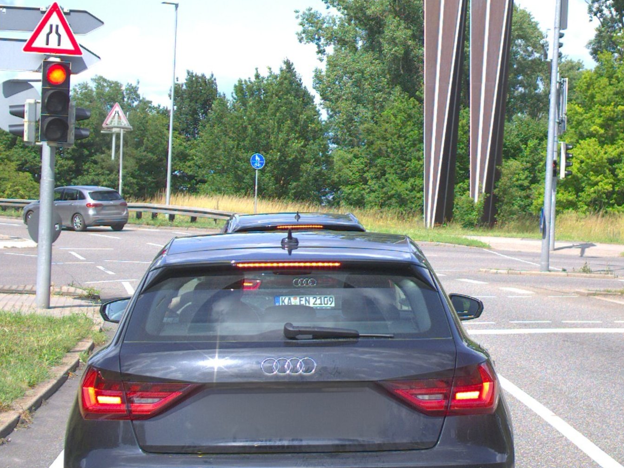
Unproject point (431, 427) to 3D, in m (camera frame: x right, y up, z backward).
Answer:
(0.43, -0.69, -5.69)

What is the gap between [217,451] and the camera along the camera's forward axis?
5671mm

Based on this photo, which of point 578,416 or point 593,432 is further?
point 578,416

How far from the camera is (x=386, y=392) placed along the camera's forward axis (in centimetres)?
559

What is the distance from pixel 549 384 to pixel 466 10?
52154mm

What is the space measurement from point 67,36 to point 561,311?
791 cm

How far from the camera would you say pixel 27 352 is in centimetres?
1515

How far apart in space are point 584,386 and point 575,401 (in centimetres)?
108

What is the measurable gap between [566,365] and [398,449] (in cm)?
960

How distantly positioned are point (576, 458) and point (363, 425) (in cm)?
414

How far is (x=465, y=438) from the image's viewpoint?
5.77 m

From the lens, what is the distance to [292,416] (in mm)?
5743

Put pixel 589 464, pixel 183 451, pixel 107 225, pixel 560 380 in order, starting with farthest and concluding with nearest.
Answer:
pixel 107 225
pixel 560 380
pixel 589 464
pixel 183 451

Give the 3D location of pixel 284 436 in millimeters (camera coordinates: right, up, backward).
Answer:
(-104, -755, -6001)

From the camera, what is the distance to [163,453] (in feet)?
19.0

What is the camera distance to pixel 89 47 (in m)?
22.2

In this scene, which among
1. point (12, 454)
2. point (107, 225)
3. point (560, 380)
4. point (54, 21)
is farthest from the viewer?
point (107, 225)

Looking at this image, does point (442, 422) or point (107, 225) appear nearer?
point (442, 422)

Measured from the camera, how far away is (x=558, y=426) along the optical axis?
11038 mm

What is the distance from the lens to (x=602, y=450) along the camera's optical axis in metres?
9.94

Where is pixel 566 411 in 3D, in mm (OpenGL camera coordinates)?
(1880, -1301, -11735)

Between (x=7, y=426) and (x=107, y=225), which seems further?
(x=107, y=225)

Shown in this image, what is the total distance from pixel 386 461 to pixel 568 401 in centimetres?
688
